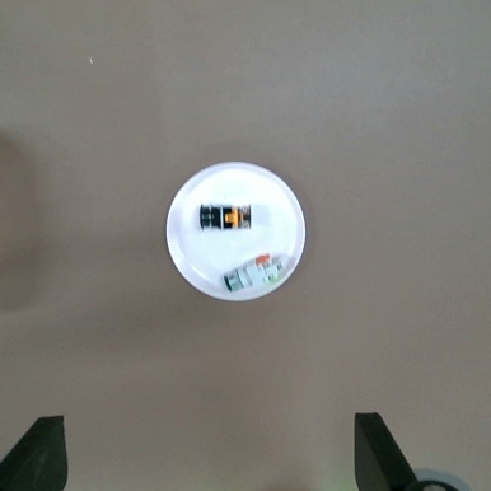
| the plate at (209, 252) width (cm) | 18.4 |
| the plate at (209, 252) distance to camera (cm) | 67.4 |
